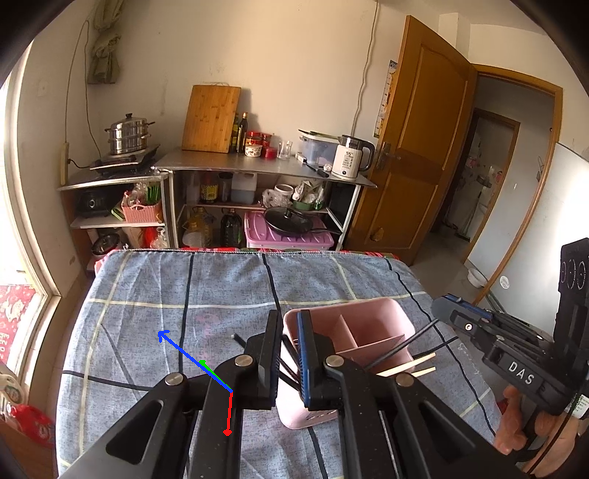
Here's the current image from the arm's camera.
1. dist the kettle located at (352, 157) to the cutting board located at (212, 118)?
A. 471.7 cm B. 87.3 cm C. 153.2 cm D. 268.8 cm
B
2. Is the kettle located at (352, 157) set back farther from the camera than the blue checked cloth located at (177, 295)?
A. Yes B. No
A
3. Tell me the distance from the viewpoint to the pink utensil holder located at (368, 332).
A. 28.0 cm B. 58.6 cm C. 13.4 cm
A
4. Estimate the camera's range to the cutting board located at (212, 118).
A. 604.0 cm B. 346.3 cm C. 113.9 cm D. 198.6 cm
C
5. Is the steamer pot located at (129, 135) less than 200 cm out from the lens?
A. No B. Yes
B
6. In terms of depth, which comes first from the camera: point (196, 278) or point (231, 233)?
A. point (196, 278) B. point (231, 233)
A
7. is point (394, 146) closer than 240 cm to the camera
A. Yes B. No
A
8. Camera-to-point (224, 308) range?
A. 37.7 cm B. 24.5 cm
A
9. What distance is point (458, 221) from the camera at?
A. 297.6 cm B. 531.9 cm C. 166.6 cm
A
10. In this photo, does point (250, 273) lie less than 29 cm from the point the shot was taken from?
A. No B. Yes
A
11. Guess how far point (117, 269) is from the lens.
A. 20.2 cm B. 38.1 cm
B
